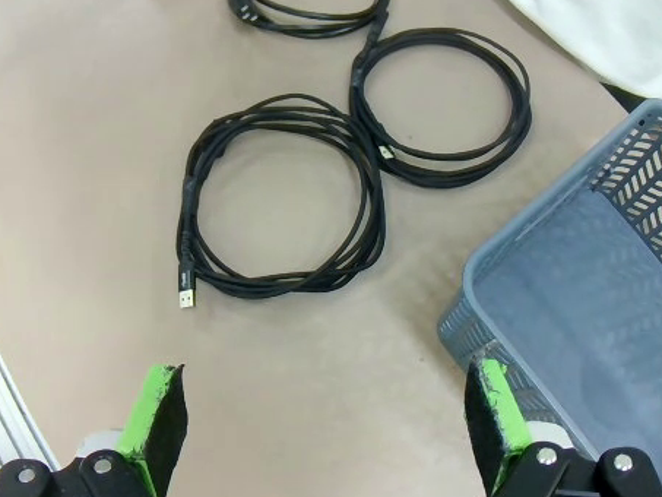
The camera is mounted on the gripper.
Work out how far pixel [28, 420] is from the camera's viewpoint. (Unit: cm) 48.9 centimeters
Guess how far pixel [633, 218] is from the lens. (Unit: cm) 41.2 centimeters
Identify whichever of pixel [357, 12] and pixel [539, 320] lies farther from the camera. Pixel [357, 12]
